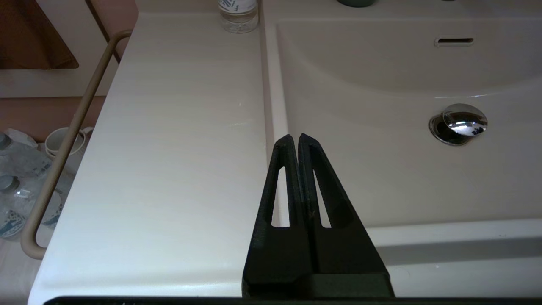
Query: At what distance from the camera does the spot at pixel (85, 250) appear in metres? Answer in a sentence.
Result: From the viewpoint of this photo, the spot at pixel (85, 250) is 0.263 m away.
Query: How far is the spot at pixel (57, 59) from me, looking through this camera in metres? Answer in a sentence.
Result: The spot at pixel (57, 59) is at a depth of 0.652 m.
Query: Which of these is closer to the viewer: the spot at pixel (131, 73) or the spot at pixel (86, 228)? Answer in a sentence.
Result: For the spot at pixel (131, 73) versus the spot at pixel (86, 228), closer to the camera is the spot at pixel (86, 228).
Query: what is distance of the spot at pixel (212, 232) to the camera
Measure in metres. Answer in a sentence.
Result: The camera's distance to the spot at pixel (212, 232) comes out to 0.274 m.
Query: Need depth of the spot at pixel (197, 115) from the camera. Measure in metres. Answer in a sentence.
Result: The distance between the lens and the spot at pixel (197, 115) is 0.373 m.
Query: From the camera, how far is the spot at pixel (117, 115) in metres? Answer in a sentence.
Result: From where the picture was taken, the spot at pixel (117, 115) is about 0.375 m away.
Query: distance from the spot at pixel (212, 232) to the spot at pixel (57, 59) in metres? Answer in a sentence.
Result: The distance separating the spot at pixel (212, 232) and the spot at pixel (57, 59) is roughly 0.667 m.
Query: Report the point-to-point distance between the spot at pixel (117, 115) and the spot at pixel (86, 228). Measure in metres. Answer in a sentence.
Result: distance from the spot at pixel (117, 115) to the spot at pixel (86, 228) is roughly 0.164 m
